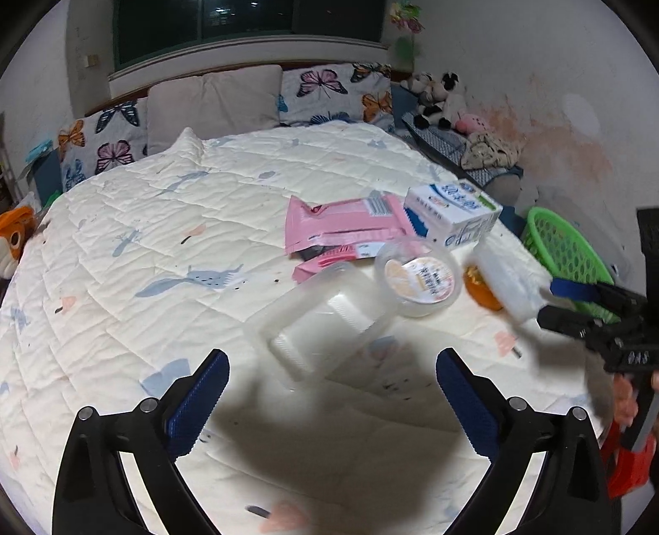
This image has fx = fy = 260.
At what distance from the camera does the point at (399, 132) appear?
about 49 inches
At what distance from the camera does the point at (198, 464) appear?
about 4 inches
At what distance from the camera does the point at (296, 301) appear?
about 8 inches
